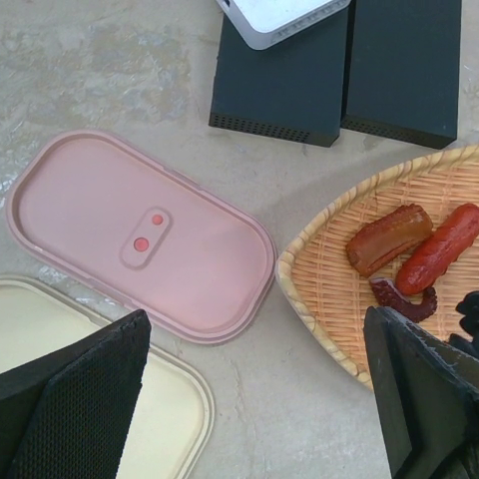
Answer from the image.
Operator: How far is the fingertip position from the red sausage at (443, 246), in cm?
Robot: around 22.2 cm
Operator: Exercise: find the lateral displacement from the fingertips to the wicker tray at (449, 179). (Unit: cm)
Robot: 14.1 cm right
Operator: How far off is the wicker tray at (449, 179) from whoever took this picture, in cm?
Robot: around 34.8 cm
